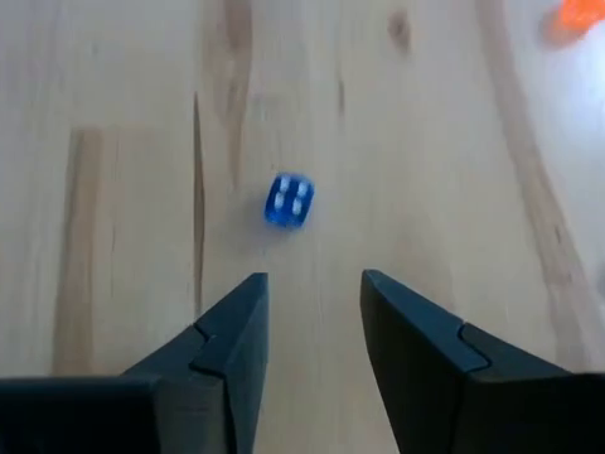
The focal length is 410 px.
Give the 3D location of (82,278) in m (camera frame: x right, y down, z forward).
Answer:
(-0.071, 0.016, 0.128)

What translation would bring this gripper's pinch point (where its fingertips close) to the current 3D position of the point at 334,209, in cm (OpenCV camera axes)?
(0.6, -2.4, 3.6)

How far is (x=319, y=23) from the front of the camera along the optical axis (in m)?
0.167

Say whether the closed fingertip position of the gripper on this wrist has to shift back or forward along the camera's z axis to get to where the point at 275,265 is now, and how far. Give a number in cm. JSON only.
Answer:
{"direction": "forward", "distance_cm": 2.8}

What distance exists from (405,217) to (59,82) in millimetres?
135

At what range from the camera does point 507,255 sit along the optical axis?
0.149 meters

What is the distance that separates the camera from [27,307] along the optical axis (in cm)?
12.4

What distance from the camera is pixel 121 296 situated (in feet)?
0.421

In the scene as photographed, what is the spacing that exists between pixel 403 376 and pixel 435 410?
0.040ft

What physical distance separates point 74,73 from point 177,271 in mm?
85

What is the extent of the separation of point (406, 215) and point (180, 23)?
0.377 ft

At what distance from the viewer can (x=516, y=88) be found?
0.557 ft

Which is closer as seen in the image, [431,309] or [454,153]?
[431,309]

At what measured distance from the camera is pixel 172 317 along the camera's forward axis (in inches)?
5.07

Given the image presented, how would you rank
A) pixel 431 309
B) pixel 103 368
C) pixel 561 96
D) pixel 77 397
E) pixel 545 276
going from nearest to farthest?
pixel 77 397 < pixel 431 309 < pixel 103 368 < pixel 545 276 < pixel 561 96

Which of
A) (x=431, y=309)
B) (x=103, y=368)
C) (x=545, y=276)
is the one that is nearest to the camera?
(x=431, y=309)

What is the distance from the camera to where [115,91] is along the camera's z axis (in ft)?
0.484

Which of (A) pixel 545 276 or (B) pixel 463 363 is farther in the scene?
(A) pixel 545 276

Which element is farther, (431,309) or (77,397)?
(431,309)

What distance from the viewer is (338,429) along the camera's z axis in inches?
4.97

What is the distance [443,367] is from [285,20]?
149 mm

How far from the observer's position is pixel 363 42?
0.167 metres

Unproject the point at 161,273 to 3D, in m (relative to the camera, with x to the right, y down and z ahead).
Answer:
(-0.046, 0.015, 0.132)

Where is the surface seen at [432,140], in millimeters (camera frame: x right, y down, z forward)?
(50, -33, 158)

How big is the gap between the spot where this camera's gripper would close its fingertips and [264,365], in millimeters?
24

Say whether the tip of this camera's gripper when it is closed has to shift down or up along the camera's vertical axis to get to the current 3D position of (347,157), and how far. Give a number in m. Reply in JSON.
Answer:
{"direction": "up", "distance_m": 0.044}

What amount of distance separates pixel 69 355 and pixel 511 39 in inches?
8.14
